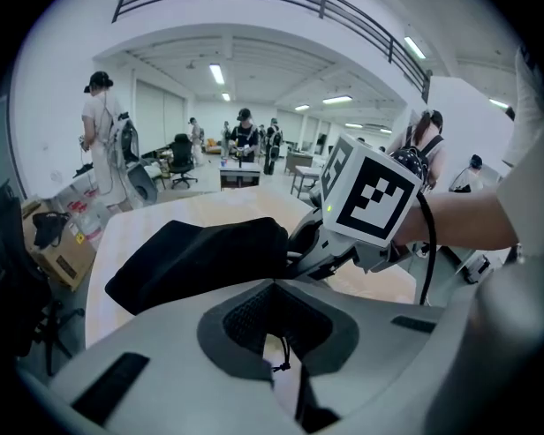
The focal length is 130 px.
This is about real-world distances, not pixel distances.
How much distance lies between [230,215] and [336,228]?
355mm

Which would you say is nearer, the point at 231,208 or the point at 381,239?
the point at 381,239

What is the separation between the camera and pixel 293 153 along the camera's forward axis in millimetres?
4033

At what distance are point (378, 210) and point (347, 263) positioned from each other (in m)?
0.28

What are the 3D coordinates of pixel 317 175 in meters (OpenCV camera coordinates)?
(0.760, -0.708, 2.104)

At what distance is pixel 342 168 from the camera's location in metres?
0.09

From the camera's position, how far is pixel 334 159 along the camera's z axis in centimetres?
11.5

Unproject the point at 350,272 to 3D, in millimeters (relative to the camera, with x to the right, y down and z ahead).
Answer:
(189, 134, 284)

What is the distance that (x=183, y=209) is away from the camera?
1.277 ft

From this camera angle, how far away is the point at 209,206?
0.42m

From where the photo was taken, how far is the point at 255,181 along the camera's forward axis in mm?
2073

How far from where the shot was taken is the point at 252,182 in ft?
7.20

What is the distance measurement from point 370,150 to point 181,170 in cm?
322.1

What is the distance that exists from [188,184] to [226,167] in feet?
5.14

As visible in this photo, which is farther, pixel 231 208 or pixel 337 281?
pixel 231 208

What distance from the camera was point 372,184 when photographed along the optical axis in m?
0.08

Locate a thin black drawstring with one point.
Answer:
(285, 365)

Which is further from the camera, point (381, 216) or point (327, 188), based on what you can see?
point (327, 188)
